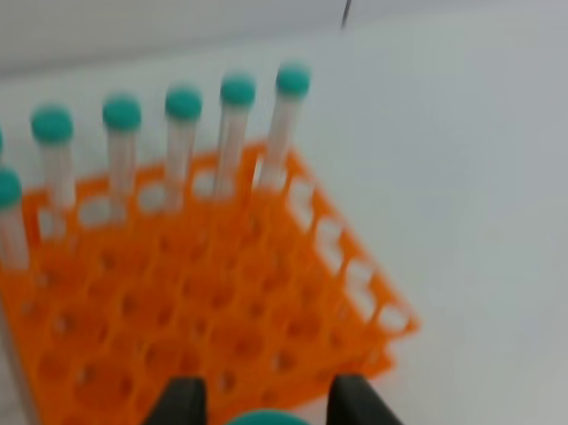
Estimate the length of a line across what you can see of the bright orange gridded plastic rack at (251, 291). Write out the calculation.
True size ≈ 20.6 cm
Opposite edges: (16, 354), (350, 232)
Size in pixels = √((350 - 16)² + (354 - 232)²) = 356 px
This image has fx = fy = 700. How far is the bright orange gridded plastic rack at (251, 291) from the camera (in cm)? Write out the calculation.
Distance = focal length × true size / size in pixels = 700 × 20.6 / 356 = 40.5 cm
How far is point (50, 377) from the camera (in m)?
0.339
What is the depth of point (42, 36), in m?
0.548
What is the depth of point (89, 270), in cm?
38.6
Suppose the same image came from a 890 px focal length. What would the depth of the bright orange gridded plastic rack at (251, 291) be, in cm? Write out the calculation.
Distance = focal length × true size / size in pixels = 890 × 20.6 / 356 = 51.5 cm
